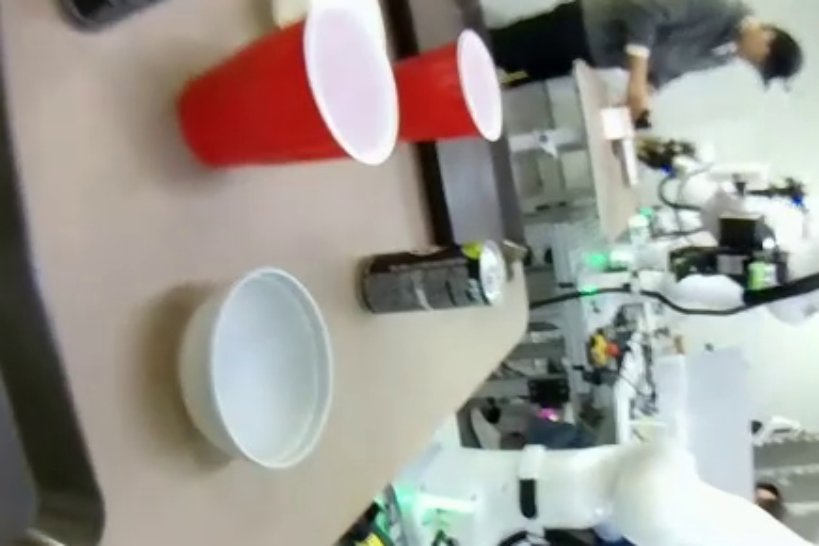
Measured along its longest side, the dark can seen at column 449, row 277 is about 0.12m.
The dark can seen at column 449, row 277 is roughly 0.05m across.
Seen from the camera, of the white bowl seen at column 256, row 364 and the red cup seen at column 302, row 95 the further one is the white bowl.
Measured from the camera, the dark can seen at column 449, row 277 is 0.54m away.
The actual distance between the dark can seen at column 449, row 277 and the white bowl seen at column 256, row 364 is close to 0.18m.
